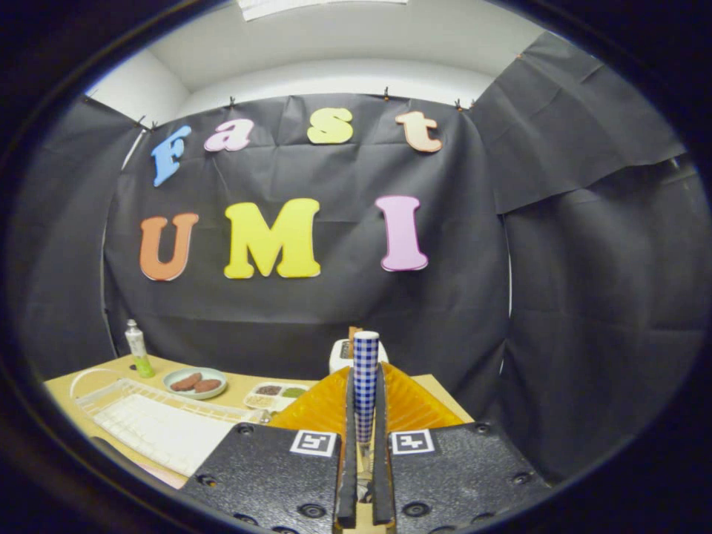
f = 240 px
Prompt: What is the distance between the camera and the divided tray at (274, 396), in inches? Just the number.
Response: 19.8

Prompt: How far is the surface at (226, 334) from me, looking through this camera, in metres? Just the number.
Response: 0.743

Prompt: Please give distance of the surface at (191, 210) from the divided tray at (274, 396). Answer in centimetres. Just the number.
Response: 84.1

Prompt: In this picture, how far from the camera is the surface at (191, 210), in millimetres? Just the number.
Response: 779

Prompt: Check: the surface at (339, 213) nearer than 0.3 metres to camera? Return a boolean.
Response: false

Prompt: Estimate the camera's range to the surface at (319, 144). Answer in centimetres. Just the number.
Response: 86.4

